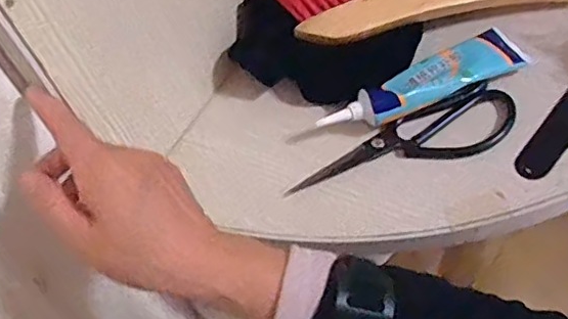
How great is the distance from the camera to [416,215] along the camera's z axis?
448 millimetres

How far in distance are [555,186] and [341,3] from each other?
0.758 feet

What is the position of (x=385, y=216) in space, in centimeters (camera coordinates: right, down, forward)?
(7.7, 4.2, 45.5)

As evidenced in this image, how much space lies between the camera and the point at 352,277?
1.208 ft

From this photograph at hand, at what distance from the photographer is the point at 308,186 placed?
48.7 cm

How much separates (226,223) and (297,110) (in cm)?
11.8

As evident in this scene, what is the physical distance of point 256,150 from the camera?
20.38 inches

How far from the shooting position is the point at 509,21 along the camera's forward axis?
53.6 cm

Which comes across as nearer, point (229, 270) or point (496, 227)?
point (229, 270)

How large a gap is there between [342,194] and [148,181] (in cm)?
16.2

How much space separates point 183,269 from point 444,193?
20.1 cm

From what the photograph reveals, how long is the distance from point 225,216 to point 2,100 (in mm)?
169

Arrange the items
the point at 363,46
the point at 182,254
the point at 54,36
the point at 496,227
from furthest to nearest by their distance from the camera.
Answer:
the point at 363,46, the point at 54,36, the point at 496,227, the point at 182,254

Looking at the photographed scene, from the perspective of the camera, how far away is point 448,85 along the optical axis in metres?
0.48

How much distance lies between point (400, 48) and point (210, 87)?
6.63 inches

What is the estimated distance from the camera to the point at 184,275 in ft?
1.17

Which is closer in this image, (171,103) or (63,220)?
(63,220)

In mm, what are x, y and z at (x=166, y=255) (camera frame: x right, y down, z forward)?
(-62, 52, 357)

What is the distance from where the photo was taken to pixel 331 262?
37.2cm

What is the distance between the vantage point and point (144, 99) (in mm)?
513

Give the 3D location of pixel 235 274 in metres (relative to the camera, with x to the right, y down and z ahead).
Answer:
(-0.025, 0.064, 0.358)

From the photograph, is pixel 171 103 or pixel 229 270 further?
pixel 171 103

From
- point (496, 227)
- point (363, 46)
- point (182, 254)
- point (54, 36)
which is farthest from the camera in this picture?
point (363, 46)
